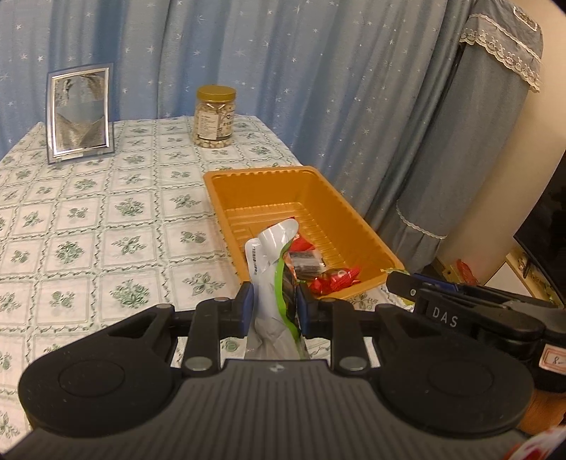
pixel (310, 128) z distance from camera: 1032 millimeters
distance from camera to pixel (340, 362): 61 millimeters
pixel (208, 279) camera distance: 339 millimeters
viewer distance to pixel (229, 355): 264 millimeters
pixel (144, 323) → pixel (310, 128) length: 1058 millimeters
